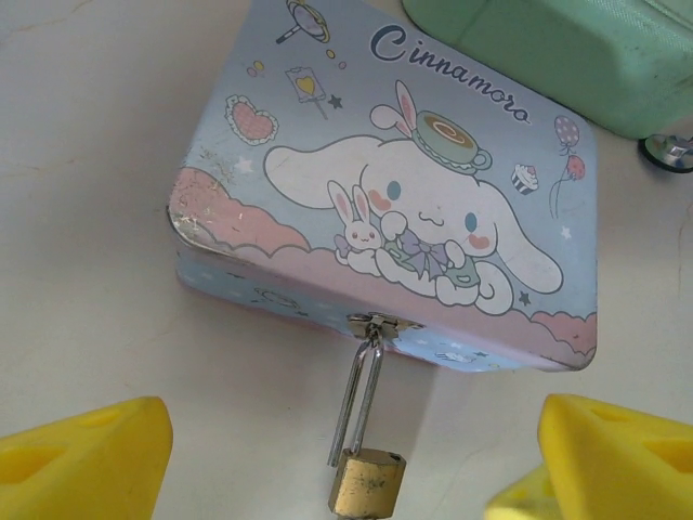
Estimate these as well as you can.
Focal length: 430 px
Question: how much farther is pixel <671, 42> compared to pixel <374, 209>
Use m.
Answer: 0.112 m

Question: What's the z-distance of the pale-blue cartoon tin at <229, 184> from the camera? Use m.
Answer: 0.138 m

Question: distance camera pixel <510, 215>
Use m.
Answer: 0.179 m

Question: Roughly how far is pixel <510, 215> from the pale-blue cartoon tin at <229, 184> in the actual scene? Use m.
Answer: 0.115 m

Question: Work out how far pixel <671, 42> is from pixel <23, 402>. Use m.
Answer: 0.396 m

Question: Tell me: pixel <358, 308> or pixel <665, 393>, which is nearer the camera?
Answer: Pixel <358, 308>

